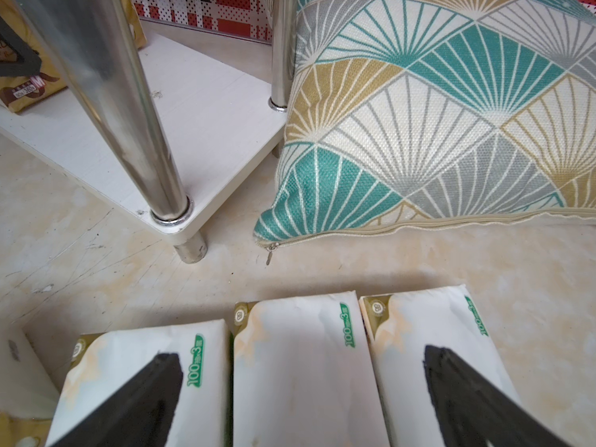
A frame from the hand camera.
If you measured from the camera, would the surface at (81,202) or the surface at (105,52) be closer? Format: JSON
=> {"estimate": "surface at (105,52)"}
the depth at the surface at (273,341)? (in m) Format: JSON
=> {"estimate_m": 0.170}
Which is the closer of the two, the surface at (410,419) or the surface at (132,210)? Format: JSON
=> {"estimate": "surface at (410,419)"}
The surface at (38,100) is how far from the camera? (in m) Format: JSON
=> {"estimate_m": 0.256}
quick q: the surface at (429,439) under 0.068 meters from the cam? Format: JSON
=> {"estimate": false}
